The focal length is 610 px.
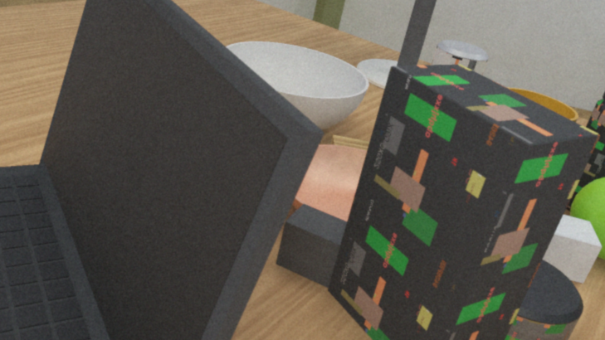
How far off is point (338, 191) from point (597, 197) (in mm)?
230

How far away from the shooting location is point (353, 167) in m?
0.597

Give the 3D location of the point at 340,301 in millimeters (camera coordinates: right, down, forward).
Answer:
(27, 94, 439)

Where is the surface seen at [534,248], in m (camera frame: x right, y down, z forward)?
(0.134, 0.045, 0.359)

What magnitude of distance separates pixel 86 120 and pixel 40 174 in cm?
9.9

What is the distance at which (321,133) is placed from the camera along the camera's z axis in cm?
22.7

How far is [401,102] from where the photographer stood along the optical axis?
367 millimetres

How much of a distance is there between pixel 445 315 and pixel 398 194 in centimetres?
7.6

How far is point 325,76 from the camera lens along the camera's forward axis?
2.485ft

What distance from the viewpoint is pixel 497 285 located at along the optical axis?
0.356 meters

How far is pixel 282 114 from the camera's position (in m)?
0.237

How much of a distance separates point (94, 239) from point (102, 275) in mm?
29

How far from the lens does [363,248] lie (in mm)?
411

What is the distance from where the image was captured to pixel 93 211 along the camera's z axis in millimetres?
385

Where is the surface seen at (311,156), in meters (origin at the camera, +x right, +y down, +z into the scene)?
(0.003, -0.005, 0.230)

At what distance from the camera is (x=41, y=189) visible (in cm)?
46.8

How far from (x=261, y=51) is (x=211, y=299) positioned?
0.529 metres

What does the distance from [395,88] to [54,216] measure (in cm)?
26.1
